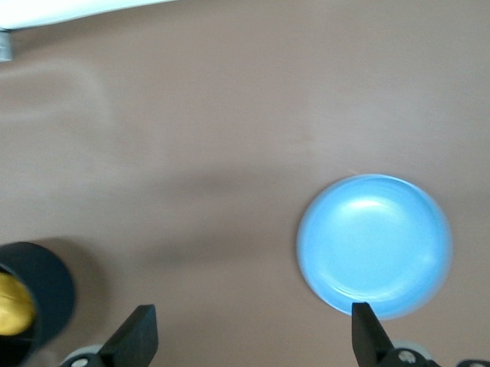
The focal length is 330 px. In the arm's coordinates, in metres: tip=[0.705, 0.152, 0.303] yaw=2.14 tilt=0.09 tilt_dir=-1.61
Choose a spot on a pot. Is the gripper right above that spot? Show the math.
Pot: at (47, 290)
Going straight down, the gripper lands at: (282, 215)
Error right in the picture ~ -0.309 m
Error up in the picture ~ -0.091 m
Picture right, in the arm's axes = (cos(yaw), sin(yaw)) = (cos(2.14), sin(2.14)) = (-0.539, 0.842)
Picture up, in the arm's axes = (-sin(yaw), cos(yaw)) = (-0.842, -0.539)
Move = error right * picture right + error up * picture up = -0.309 * (-0.539, 0.842) + (-0.091) * (-0.842, -0.539) = (0.243, -0.211) m
Target = tip + move = (0.705, 0.152) + (0.243, -0.211) = (0.948, -0.059) m
Length of the move = sqrt(0.243**2 + (-0.211)**2) = 0.322 m
Lined up (within 0.02 m)? 0.322 >= 0.02, so no
